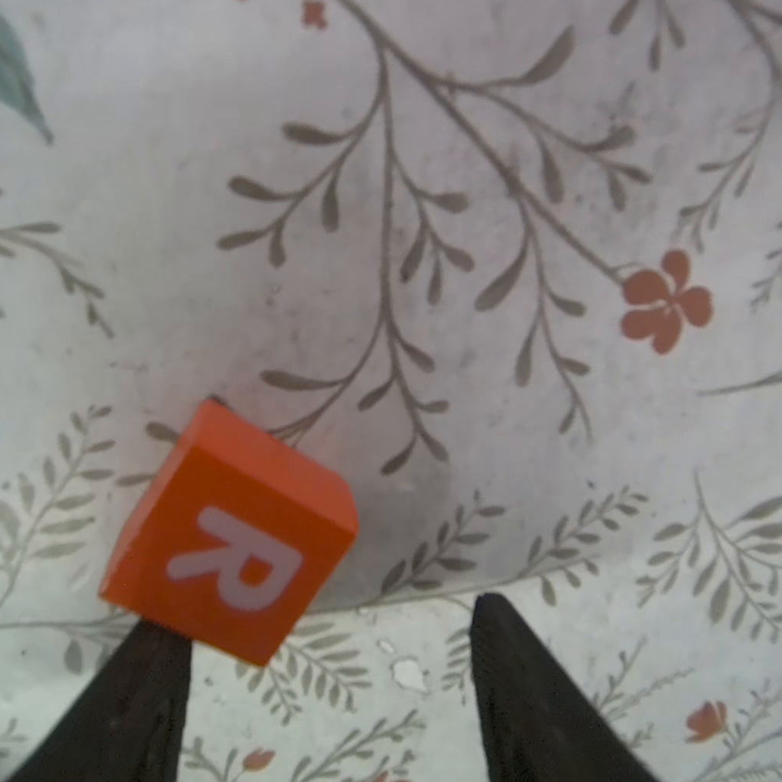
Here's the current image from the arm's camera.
Prompt: What advance is still needed to bring the fingertips level with the floral table cover located at (639,119) (centimeters)?
Response: Around 3.2 centimetres forward.

Prompt: The floral table cover located at (639,119), relative to the gripper: left side or right side?
Response: For the floral table cover located at (639,119), it's right.

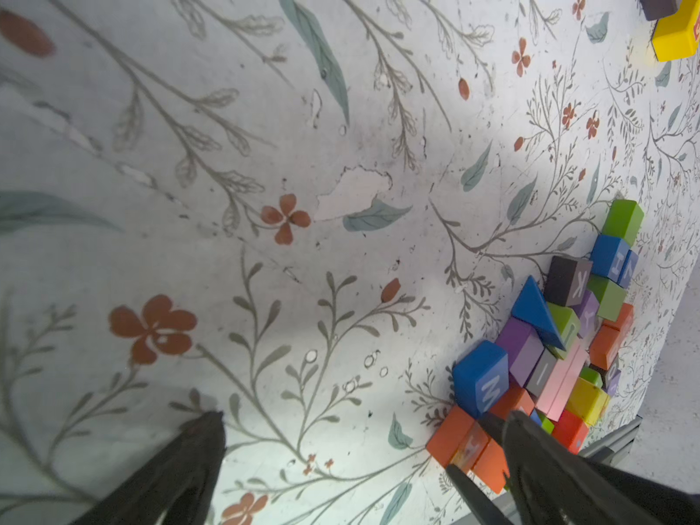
Prompt: What advance is still needed to bring the fingertips level with the block located at (469,448) (centimeters)?
Response: Around 4.2 centimetres forward.

Prompt: The block located at (469,448), relative to the gripper: left side or right side?
Response: For the block located at (469,448), it's right.

